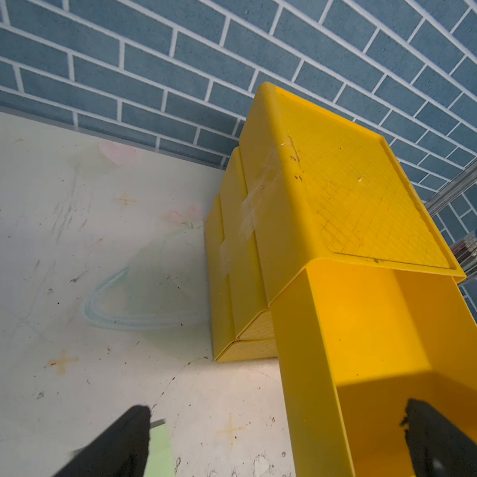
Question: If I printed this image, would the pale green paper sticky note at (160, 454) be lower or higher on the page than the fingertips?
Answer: The pale green paper sticky note at (160, 454) is lower in the image.

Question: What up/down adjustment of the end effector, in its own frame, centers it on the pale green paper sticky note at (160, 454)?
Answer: The up/down move of the end effector in its own frame that lines it up with the pale green paper sticky note at (160, 454) is 7.6 inches down.

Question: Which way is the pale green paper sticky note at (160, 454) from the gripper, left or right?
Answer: For the pale green paper sticky note at (160, 454), it's left.

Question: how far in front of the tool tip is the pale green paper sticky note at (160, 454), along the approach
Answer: 3.5 inches in the pointing direction.

